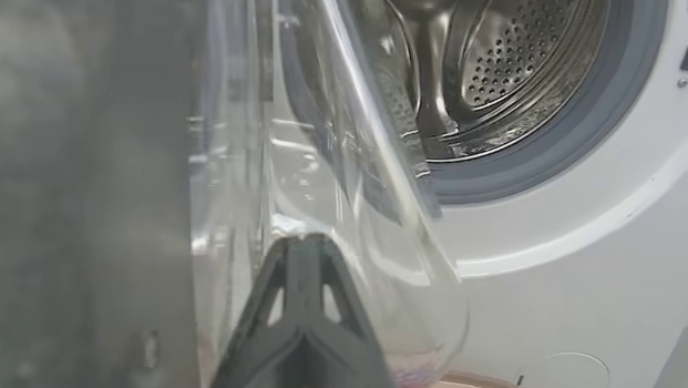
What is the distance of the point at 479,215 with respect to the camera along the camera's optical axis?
1.869ft

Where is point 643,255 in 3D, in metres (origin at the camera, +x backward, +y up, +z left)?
(-0.563, -0.063, -0.307)

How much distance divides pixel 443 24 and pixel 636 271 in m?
0.466

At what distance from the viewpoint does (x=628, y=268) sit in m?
0.572

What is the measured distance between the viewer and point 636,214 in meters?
0.542

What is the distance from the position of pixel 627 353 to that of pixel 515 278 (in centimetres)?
18.0

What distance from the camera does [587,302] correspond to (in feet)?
1.952

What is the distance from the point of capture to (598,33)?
1.704ft

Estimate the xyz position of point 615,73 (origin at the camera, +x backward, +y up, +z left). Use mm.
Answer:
(-503, 110, -246)

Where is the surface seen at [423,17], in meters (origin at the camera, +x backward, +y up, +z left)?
(-0.852, 0.273, -0.121)

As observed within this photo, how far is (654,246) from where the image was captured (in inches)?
21.96

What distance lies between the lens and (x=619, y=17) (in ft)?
1.608

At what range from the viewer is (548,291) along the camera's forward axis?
58.9 cm

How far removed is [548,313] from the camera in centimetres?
60.5
